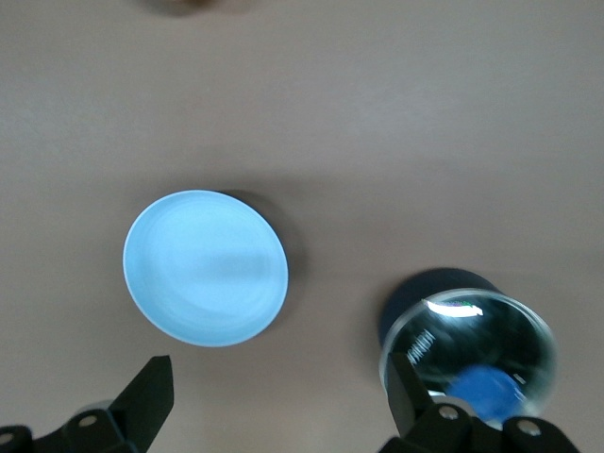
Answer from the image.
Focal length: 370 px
Before the grasp: does the blue plate seen at (x=206, y=263) fit within a 10 inches grip aperture?

yes

From where this photo was taken, how far away is the blue plate seen at (x=206, y=263)?

about 17.6 inches

